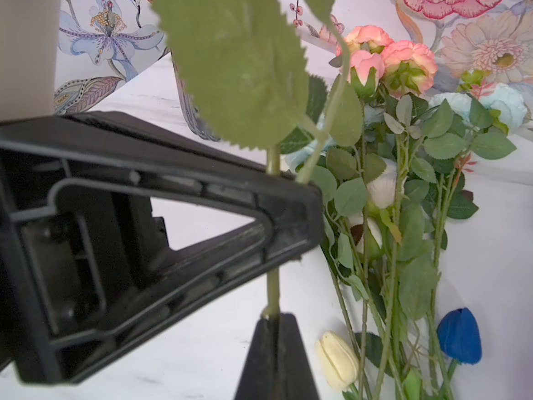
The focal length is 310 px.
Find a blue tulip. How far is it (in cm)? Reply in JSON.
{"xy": [459, 336], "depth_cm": 27.3}
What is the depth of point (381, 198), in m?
0.32
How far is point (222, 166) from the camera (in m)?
0.08
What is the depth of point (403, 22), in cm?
47.6
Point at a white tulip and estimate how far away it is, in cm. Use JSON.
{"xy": [335, 360], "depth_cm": 27.3}
